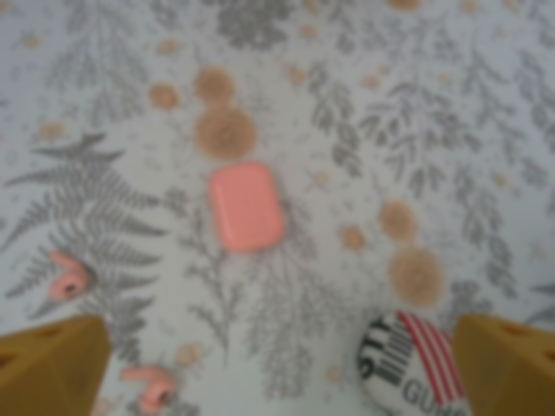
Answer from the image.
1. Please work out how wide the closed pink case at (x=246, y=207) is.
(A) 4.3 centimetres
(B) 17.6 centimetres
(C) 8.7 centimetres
A
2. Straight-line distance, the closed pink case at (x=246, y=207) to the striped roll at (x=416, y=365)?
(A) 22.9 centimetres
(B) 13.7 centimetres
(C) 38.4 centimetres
B
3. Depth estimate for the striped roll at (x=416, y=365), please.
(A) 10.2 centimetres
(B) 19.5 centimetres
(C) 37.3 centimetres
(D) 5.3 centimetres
B
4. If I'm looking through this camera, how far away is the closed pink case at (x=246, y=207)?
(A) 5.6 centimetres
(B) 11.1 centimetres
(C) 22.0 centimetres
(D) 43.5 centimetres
C
